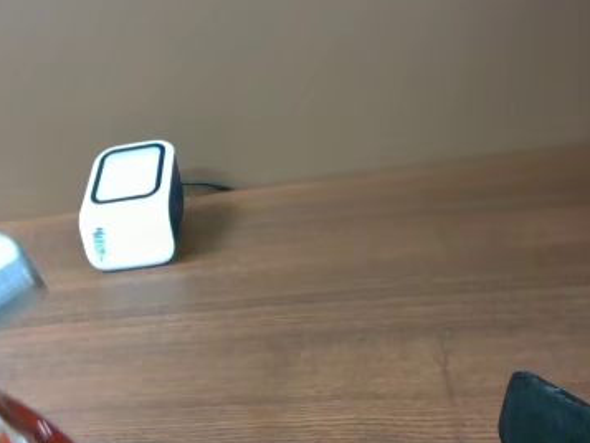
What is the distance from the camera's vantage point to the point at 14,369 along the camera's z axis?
40.2 centimetres

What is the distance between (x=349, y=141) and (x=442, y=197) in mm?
126

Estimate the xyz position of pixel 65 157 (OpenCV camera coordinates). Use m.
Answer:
(-0.279, -0.077, 0.624)

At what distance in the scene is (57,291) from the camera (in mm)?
493

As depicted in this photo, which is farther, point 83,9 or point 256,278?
point 83,9

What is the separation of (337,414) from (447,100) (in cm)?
39.0

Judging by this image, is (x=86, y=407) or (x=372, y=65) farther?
(x=372, y=65)

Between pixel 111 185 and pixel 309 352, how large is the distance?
0.27 meters

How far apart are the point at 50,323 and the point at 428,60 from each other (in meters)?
0.46

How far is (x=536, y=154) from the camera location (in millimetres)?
610

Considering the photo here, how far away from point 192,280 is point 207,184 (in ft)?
0.62

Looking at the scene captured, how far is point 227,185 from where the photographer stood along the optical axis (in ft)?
2.11

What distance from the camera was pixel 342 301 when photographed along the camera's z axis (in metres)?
0.42

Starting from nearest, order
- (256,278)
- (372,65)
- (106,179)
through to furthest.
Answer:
1. (256,278)
2. (106,179)
3. (372,65)

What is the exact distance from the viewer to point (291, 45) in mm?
565

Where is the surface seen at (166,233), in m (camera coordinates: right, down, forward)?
(-0.122, 0.012, 0.495)

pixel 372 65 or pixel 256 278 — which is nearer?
pixel 256 278

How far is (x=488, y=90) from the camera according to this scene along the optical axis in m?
0.59

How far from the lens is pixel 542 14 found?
0.56 m

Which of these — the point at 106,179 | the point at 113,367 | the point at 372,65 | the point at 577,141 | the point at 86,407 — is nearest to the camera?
the point at 86,407

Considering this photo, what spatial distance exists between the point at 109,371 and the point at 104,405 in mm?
34

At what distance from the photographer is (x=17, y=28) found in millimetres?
549

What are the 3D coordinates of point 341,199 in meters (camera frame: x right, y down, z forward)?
(0.048, -0.024, 0.582)
